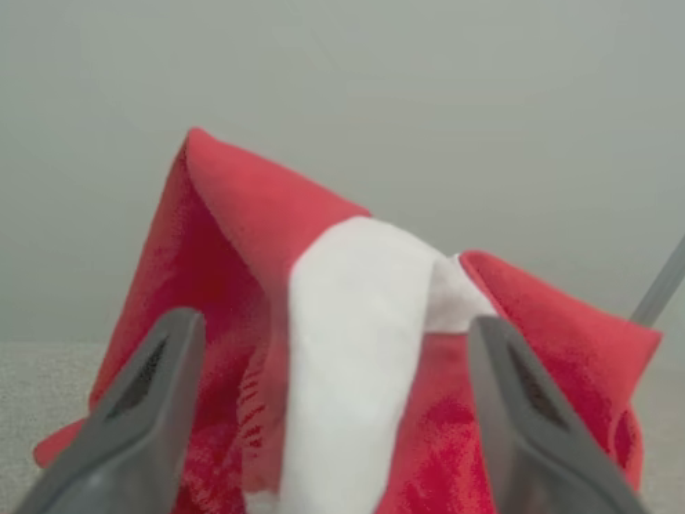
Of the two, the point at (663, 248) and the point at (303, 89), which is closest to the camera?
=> The point at (303, 89)
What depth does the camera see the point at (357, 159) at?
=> 742mm
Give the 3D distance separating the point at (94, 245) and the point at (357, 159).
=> 285mm
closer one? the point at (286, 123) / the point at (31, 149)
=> The point at (31, 149)
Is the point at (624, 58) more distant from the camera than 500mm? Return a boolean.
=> True
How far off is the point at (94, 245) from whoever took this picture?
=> 657mm
